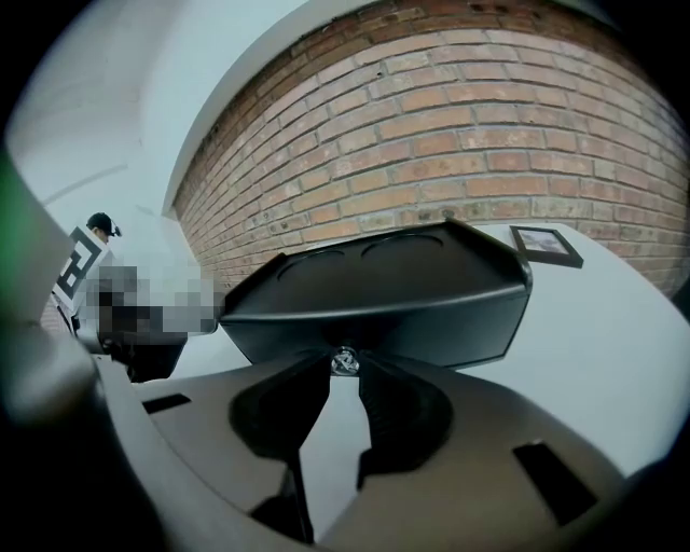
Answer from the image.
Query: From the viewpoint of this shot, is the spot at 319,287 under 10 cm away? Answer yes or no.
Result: No
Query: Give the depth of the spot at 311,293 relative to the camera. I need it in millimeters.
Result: 130 mm
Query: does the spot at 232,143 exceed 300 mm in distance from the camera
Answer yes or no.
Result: Yes
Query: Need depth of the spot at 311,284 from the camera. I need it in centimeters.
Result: 14.0 cm
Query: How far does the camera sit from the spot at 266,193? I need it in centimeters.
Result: 56.5 cm
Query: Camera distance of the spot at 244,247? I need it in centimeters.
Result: 79.6 cm
